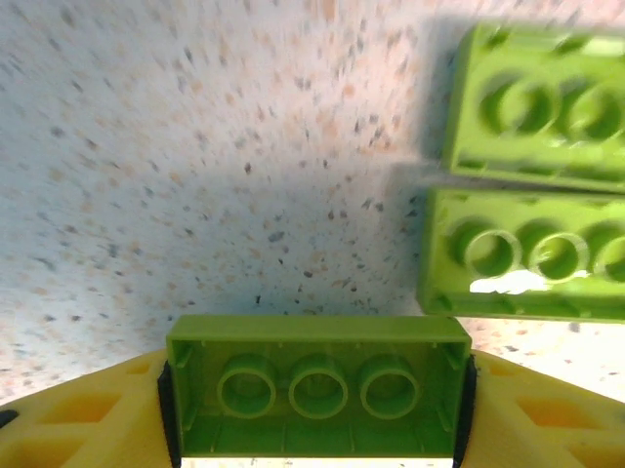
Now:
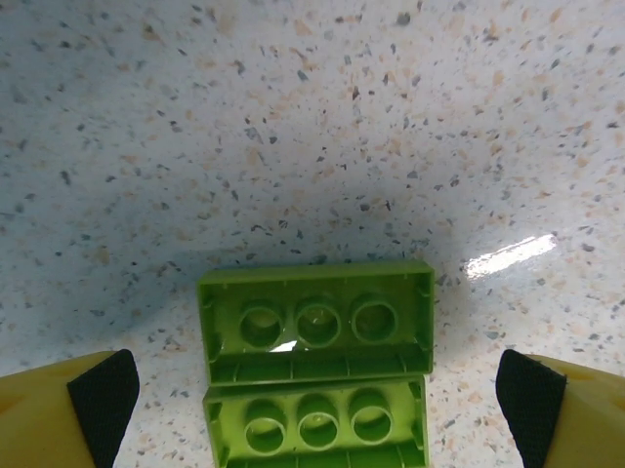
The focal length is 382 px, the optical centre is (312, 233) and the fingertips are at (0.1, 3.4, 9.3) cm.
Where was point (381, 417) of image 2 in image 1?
out of view
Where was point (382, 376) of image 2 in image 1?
out of view
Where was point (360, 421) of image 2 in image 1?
[612, 260]
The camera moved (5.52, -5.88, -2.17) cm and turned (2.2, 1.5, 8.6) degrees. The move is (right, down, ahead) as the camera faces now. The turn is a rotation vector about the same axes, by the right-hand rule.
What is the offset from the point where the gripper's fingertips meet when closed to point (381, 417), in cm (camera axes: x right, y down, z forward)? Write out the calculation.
In image 1: out of view, so can't triangulate
Depth by eye ≈ 11.6 cm
Right of the camera = (x − centre x) × depth ÷ focal length = (381 − 312) × 11.6 ÷ 382 = 2.1 cm
Down from the camera = (y − centre y) × depth ÷ focal length = (417 − 233) × 11.6 ÷ 382 = 5.6 cm
Offset = (right, down, depth) − fingertips = (2.1, 5.6, 11.6) − (0.1, 3.4, 9.3) = (2.0, 2.2, 2.3) cm
If I closed now, would that point be between the fingertips? no
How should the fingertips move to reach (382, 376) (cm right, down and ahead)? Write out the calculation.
In image 1: out of view, so can't triangulate
Depth by eye ≈ 10.6 cm
Right of the camera = (x − centre x) × depth ÷ focal length = (382 − 312) × 10.6 ÷ 382 = 1.9 cm
Down from the camera = (y − centre y) × depth ÷ focal length = (376 − 233) × 10.6 ÷ 382 = 4.0 cm
Offset = (right, down, depth) − fingertips = (1.9, 4.0, 10.6) − (0.1, 3.4, 9.3) = (1.8, 0.6, 1.3) cm
If I closed now, would that point be between the fingertips? maybe
